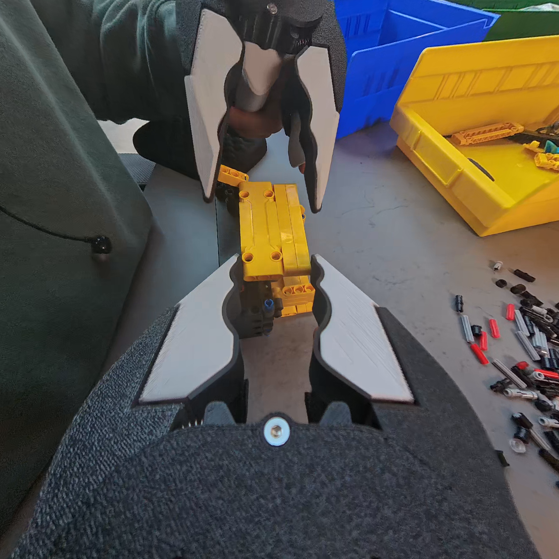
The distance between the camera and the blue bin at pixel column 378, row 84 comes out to 31.1 cm.
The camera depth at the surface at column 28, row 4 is 16.7 cm.
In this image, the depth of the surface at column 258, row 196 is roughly 15.6 cm.
